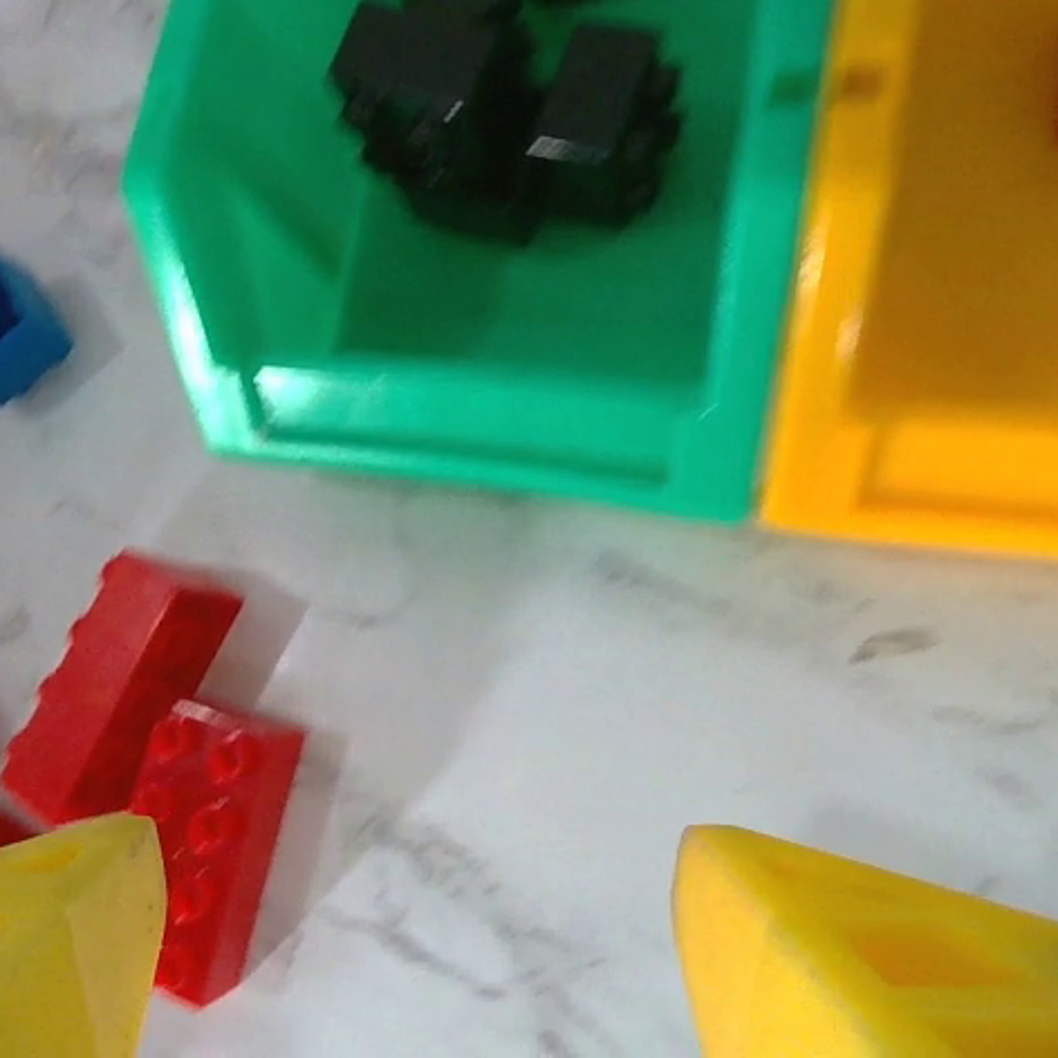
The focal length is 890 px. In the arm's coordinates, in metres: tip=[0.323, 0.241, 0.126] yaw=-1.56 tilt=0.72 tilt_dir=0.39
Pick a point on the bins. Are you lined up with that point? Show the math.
Bins: pixel (460, 411)
Where the gripper would land if lowered vertically: (575, 799)
Gap right in the picture ~ -0.014 m
Gap up in the picture ~ 0.077 m
Picture right, in the arm's axes = (cos(yaw), sin(yaw)) = (cos(-1.56), sin(-1.56)) = (0.011, -1.000)
Picture up, in the arm's axes = (-sin(yaw), cos(yaw)) = (1.000, 0.011)
Move = gap right * picture right + gap up * picture up = -0.014 * (0.011, -1.000) + 0.077 * (1.000, 0.011) = (0.077, 0.015) m
Target = tip + move = (0.323, 0.241) + (0.077, 0.015) = (0.400, 0.256) m
Distance to move = sqrt(0.077**2 + 0.015**2) = 0.078 m
Lined up (within 0.02 m)? 0.078 >= 0.02, so no
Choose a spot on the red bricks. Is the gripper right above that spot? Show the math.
Red bricks: pixel (126, 666)
Where the gripper would land if lowered vertically: (575, 799)
Gap right in the picture ~ -0.097 m
Gap up in the picture ~ 0.028 m
Picture right, in the arm's axes = (cos(yaw), sin(yaw)) = (cos(-1.56), sin(-1.56)) = (0.011, -1.000)
Picture up, in the arm's axes = (-sin(yaw), cos(yaw)) = (1.000, 0.011)
Move = gap right * picture right + gap up * picture up = -0.097 * (0.011, -1.000) + 0.028 * (1.000, 0.011) = (0.027, 0.097) m
Target = tip + move = (0.323, 0.241) + (0.027, 0.097) = (0.350, 0.338) m
Distance to move = sqrt(0.027**2 + 0.097**2) = 0.101 m
Lined up (within 0.02 m)? 0.101 >= 0.02, so no
